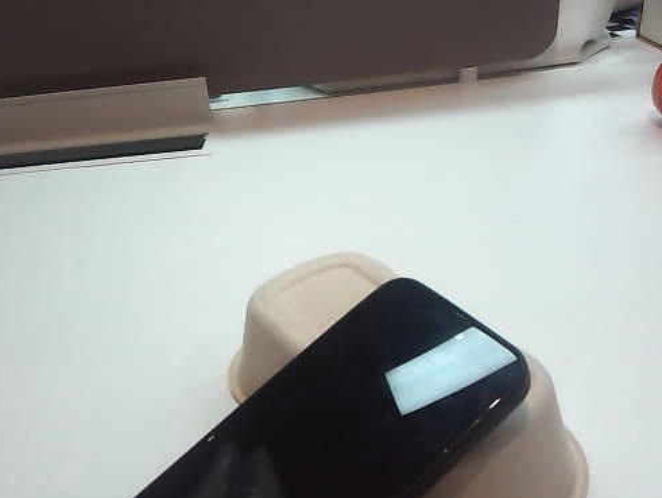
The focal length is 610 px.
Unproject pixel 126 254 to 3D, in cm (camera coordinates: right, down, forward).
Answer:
(-16.2, 0.4, 47.7)

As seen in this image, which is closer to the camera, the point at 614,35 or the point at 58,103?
the point at 58,103

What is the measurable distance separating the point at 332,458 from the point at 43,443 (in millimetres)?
173

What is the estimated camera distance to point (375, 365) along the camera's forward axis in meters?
0.25

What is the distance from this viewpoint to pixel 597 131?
0.61 meters

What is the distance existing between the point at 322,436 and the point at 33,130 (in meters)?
0.66

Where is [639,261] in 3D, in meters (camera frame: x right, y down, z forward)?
(0.200, 0.008, 0.410)

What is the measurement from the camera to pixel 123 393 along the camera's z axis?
1.111 ft

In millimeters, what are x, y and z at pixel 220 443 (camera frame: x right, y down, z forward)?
(-44, 77, 244)

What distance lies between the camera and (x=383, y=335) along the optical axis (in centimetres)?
25.6

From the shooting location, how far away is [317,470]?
22.0 centimetres

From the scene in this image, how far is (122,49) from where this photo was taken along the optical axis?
730 mm

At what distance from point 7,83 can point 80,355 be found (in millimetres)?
520

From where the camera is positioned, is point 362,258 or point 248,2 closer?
point 362,258

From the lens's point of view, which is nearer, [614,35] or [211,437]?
[211,437]

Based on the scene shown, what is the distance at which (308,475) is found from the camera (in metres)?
0.22

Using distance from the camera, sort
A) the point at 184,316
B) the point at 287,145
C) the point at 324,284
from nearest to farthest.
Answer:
the point at 324,284
the point at 184,316
the point at 287,145

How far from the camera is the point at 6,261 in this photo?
483mm

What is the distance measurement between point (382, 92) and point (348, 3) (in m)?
0.12

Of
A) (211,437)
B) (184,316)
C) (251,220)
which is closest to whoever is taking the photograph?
(211,437)

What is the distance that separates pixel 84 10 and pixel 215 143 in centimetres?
22.8

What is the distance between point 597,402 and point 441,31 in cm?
55.6

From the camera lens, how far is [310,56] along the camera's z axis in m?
0.75
